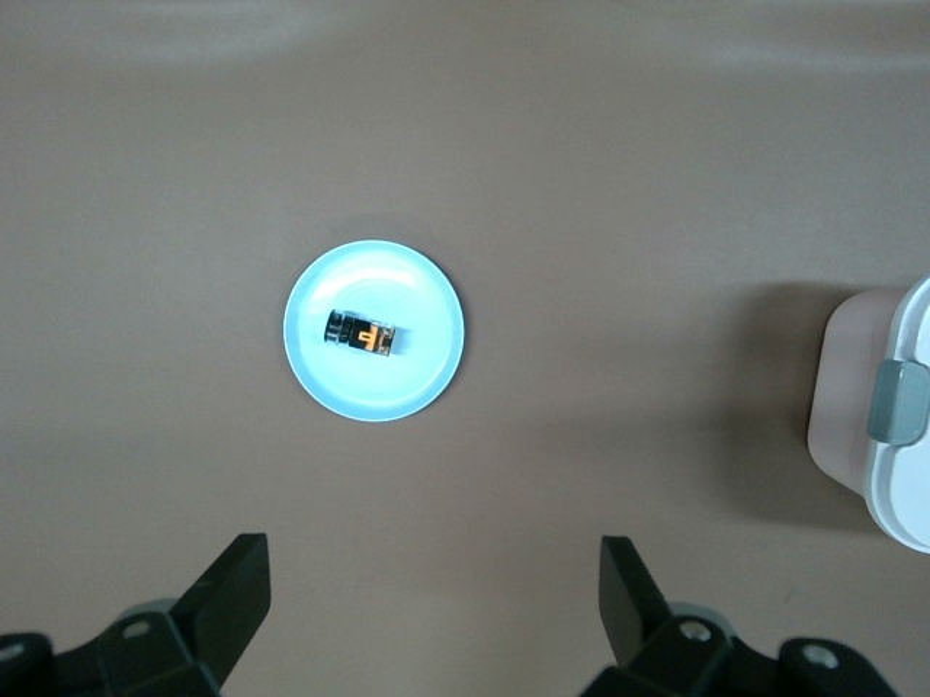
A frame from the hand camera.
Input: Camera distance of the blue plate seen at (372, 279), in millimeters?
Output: 581 millimeters
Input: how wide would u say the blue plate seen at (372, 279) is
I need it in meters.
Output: 0.186 meters
